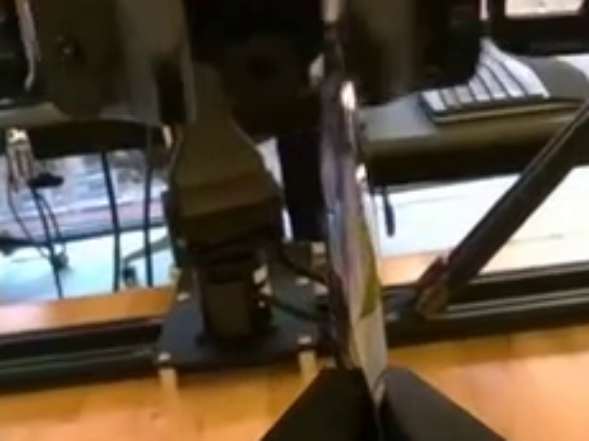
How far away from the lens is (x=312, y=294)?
67.1 centimetres

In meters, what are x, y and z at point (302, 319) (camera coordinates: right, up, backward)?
(0.006, -0.078, -0.645)

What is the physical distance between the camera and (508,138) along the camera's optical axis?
89.2cm

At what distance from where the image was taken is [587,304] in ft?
2.011

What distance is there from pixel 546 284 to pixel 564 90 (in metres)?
0.358

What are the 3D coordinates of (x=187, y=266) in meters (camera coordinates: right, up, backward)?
(-0.080, -0.035, -0.620)

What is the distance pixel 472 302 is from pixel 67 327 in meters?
0.340

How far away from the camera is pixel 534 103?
2.994 feet

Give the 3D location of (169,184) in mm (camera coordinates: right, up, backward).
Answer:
(-88, 25, -588)

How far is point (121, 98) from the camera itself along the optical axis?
0.597ft

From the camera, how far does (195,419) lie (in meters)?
0.576

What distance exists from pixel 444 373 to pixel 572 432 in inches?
4.17

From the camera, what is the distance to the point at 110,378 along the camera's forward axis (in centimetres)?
63.9

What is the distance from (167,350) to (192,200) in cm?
12.3

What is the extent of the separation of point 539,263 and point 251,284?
239 millimetres

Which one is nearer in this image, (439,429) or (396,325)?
(439,429)

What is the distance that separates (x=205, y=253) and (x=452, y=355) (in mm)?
196

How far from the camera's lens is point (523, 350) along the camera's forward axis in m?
0.595

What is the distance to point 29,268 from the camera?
8.599ft
